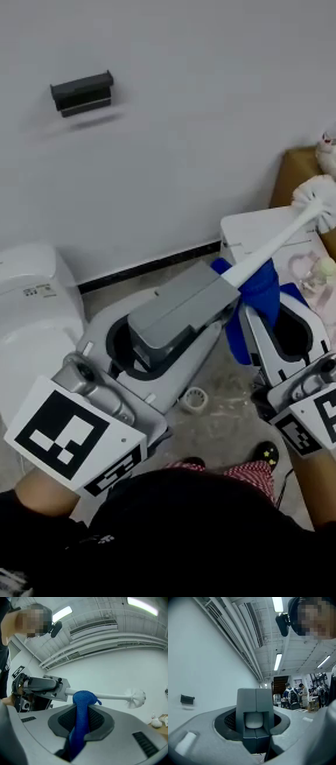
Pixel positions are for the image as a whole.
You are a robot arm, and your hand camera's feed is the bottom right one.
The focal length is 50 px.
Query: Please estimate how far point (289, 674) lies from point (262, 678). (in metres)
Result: Approximately 2.086m.
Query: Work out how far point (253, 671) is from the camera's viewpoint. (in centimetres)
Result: Maybe 267.9cm.
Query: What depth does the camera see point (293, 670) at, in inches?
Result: Estimated at 115.7in.
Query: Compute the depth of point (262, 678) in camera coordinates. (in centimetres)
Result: Somewhere near 376.0cm.
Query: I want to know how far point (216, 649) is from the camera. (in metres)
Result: That's 0.790m.
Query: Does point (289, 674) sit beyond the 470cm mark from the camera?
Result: no
